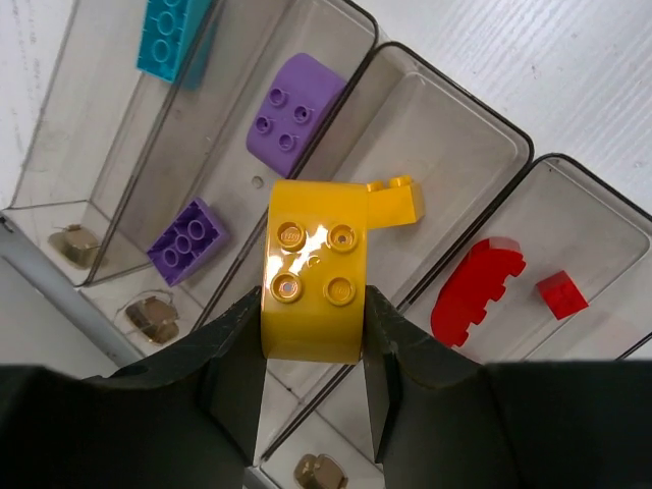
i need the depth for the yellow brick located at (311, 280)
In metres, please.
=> Approx. 0.12 metres.
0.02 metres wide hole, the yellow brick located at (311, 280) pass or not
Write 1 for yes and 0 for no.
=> 0
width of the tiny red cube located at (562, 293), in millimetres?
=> Approx. 17 millimetres.
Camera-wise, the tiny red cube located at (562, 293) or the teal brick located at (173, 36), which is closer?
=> The tiny red cube.
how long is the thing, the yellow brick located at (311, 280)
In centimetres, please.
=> Approx. 6 centimetres.
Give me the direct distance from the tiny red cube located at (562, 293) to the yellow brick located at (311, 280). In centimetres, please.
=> Approx. 14 centimetres.
